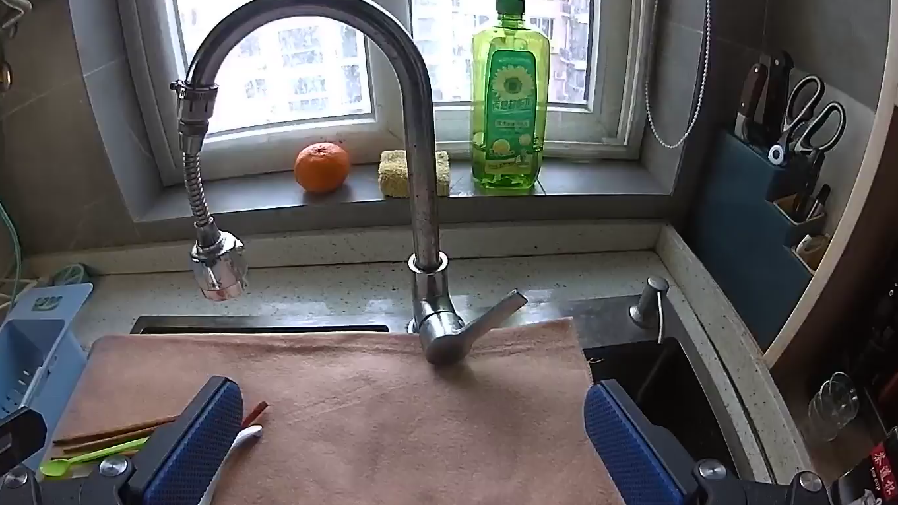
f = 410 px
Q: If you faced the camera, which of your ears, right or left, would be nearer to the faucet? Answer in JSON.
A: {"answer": "right"}
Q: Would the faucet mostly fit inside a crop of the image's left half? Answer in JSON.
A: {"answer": "yes"}
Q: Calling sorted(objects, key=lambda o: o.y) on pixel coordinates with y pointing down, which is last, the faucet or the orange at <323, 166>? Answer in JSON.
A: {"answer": "the faucet"}
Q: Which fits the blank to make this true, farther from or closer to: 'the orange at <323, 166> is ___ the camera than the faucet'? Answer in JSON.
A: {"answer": "farther from"}
